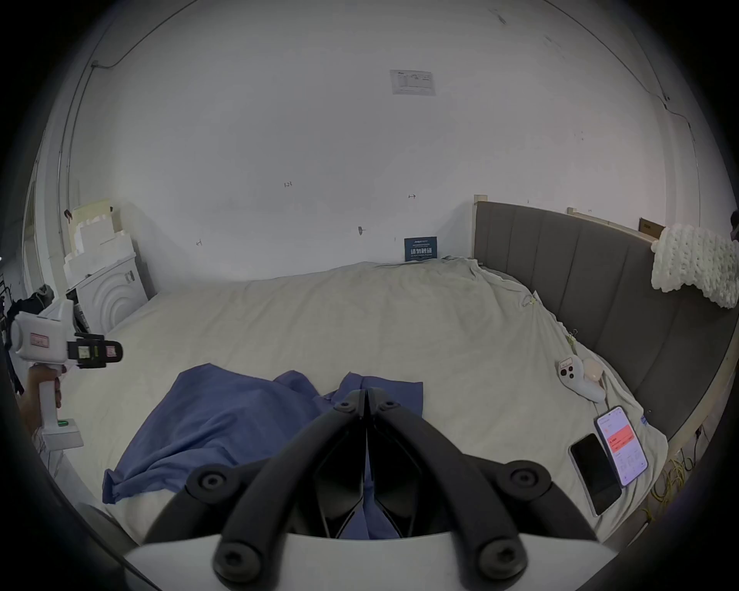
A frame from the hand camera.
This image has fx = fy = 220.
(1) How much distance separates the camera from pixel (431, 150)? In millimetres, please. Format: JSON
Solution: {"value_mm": 911}
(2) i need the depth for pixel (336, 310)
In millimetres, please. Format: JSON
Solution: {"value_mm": 684}
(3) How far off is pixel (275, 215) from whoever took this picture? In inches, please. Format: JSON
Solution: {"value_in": 39.9}
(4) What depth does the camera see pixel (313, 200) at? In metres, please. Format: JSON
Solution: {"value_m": 0.999}
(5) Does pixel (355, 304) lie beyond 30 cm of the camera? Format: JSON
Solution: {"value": true}
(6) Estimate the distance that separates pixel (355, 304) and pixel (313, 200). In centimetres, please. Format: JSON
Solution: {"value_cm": 62.9}
